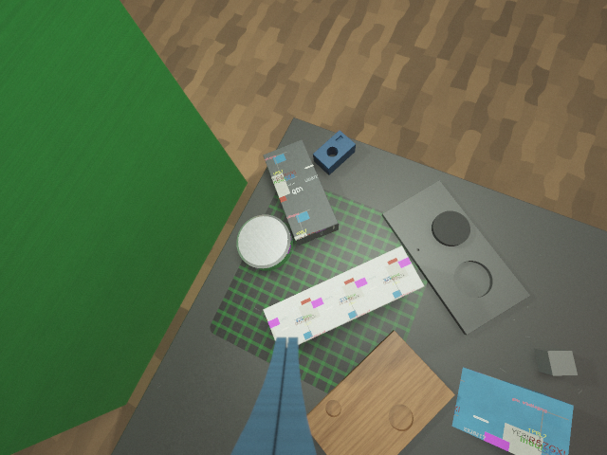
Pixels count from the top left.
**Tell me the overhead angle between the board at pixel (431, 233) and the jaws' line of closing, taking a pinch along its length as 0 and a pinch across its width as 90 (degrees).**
Approximately 60°

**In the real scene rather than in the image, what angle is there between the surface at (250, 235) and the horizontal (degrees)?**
Approximately 0°

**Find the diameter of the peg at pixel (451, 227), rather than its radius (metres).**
Approximately 0.053 m

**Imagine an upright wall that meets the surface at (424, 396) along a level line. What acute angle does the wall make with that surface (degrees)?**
Approximately 90°

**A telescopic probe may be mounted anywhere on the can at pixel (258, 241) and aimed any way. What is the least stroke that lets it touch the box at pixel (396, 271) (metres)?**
Approximately 0.059 m

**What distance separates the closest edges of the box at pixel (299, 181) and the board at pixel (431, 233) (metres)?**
Approximately 0.073 m

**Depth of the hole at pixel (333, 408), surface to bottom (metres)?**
Approximately 0.008 m

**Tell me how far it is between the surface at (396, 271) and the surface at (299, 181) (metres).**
Approximately 0.205 m

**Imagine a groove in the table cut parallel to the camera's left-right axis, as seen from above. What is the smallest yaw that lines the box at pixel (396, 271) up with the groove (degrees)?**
Approximately 24°

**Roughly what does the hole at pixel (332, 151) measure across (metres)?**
Approximately 0.019 m

